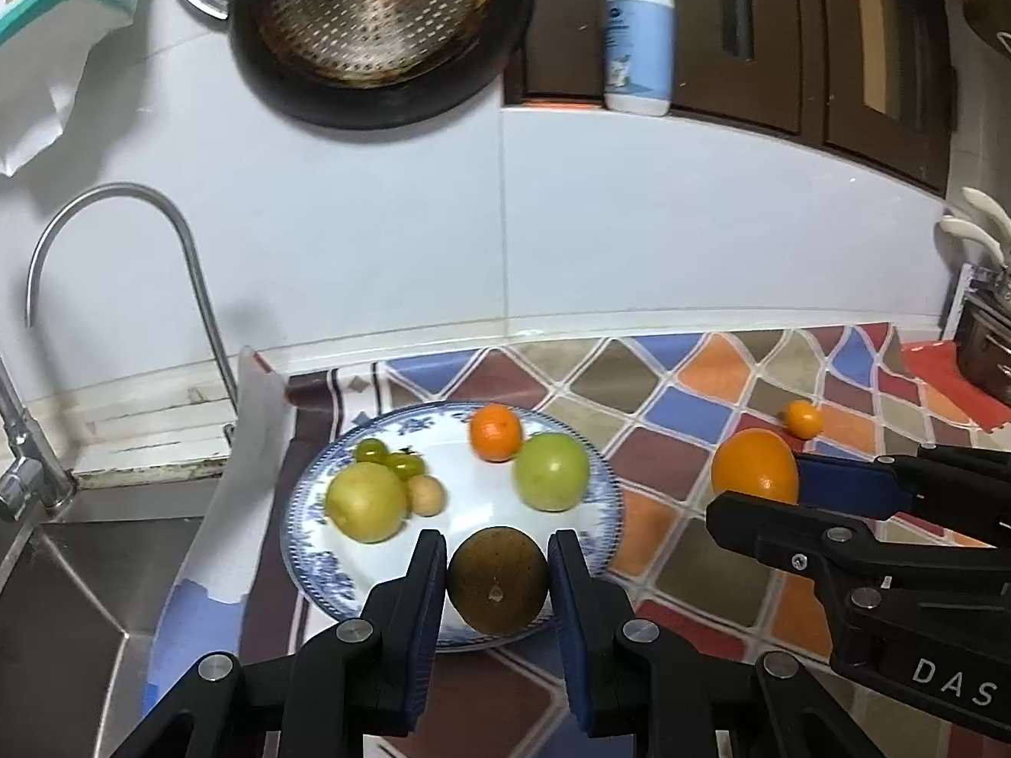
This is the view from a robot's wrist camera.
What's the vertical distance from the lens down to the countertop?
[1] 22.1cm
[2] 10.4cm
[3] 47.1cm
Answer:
1
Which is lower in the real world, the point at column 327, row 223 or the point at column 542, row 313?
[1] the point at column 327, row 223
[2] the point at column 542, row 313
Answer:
2
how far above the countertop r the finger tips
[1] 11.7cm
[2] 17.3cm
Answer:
1
